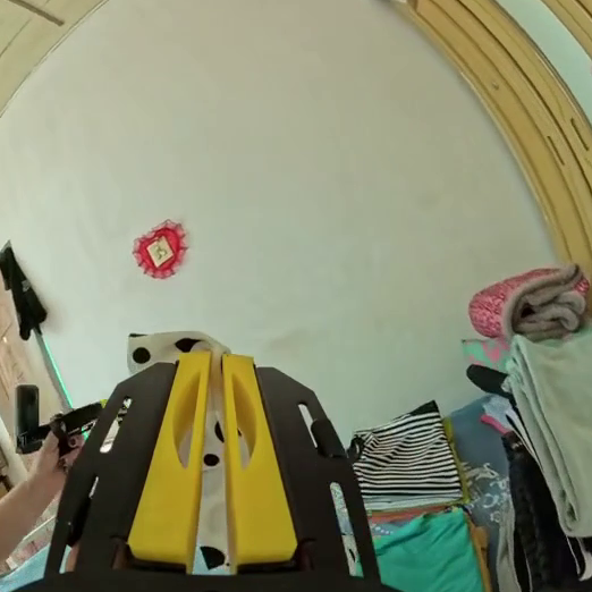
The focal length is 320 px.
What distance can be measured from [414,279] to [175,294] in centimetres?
110.1

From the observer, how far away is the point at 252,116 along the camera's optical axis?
138.3 centimetres

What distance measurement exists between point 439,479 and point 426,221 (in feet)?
3.176

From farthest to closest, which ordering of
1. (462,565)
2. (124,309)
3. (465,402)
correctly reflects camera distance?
(124,309)
(465,402)
(462,565)

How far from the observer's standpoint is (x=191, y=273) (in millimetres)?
1479

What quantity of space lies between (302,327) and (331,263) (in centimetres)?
30.1

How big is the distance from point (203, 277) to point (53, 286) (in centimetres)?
109.9

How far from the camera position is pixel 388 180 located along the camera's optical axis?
132.6 cm

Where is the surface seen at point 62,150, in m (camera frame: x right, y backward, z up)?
(-1.352, -1.551, 1.001)

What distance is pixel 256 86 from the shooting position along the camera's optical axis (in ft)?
4.503

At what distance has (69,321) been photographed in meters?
1.641

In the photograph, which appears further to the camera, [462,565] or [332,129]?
[332,129]

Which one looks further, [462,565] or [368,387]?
[368,387]

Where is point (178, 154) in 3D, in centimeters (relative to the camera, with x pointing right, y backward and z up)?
(-53.2, -144.3, 71.7)

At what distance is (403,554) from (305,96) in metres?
1.665

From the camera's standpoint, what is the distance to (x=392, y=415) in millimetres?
1366

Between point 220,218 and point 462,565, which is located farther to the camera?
point 220,218

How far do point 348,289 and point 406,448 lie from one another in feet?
2.204

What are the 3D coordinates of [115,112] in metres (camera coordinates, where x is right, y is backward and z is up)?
(-0.922, -1.477, 1.093)

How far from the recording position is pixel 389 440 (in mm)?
1035

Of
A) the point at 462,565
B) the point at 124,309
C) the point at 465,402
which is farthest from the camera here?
the point at 124,309

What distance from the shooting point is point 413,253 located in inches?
52.29

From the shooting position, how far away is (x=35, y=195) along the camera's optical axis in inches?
63.59
